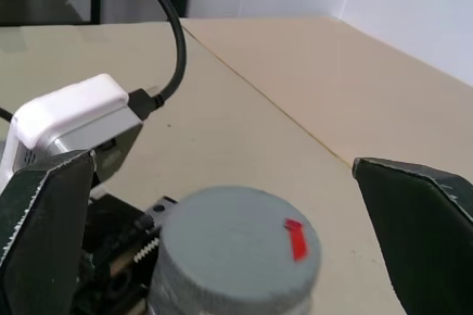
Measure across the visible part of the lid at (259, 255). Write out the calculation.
Actual size ≈ 4.7 cm
Opposite edges: (160, 242), (319, 264)
Size in the image = sqrt((319 - 160)^2 + (264 - 242)^2) = 161 px
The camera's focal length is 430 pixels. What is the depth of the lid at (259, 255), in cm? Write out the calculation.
Depth = focal length * actual size / size in the image = 430 * 4.7 / 161 = 12.6 cm
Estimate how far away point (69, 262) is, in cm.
8.3
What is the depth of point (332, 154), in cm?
47.0
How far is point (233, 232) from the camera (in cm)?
13.0
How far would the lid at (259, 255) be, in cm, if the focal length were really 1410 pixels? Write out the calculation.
Depth = focal length * actual size / size in the image = 1410 * 4.7 / 161 = 41.2 cm
